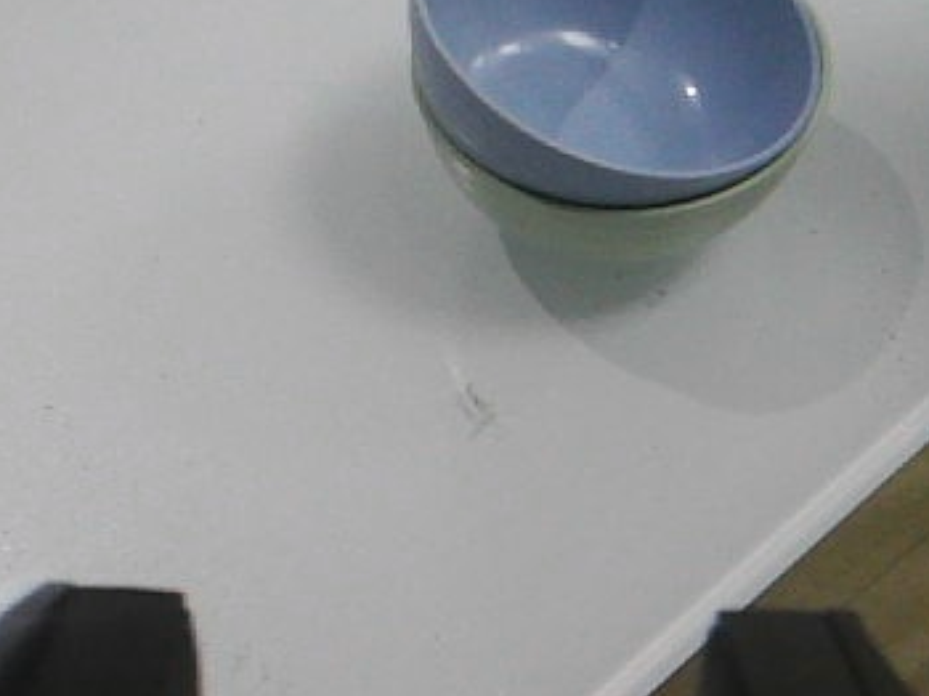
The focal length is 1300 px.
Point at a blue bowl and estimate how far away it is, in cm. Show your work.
Position in the image: (611, 54)
Edge pixels: (412, 35), (816, 35)
Size in pixels = 816 − 412 = 404 px
Real size ≈ 13.1 cm
Distance from the camera = focal length × real size / size in pixels = 1300 × 13.1 / 404 = 42.2 cm
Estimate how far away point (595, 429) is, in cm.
40.9
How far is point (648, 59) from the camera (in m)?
0.460
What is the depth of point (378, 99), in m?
0.490
